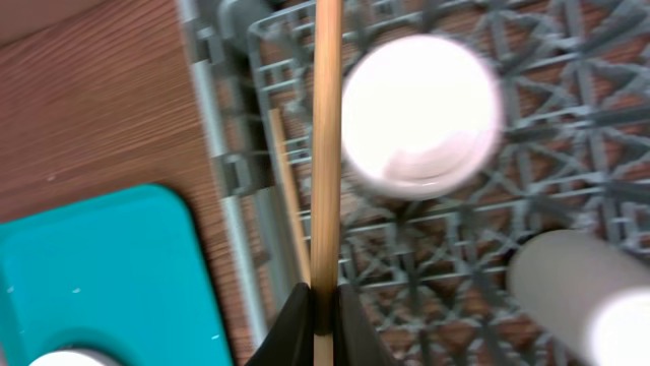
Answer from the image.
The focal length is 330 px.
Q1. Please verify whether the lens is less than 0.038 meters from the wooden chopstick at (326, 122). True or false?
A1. False.

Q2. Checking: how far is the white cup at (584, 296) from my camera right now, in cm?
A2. I'd estimate 18.0 centimeters.

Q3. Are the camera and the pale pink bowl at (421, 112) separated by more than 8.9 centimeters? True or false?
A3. True.

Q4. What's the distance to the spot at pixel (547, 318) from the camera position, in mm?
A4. Close to 204 millimeters.

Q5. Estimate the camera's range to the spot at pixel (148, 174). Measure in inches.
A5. Approximately 14.1 inches.

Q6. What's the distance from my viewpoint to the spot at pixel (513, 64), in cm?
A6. That's 25.6 centimeters.

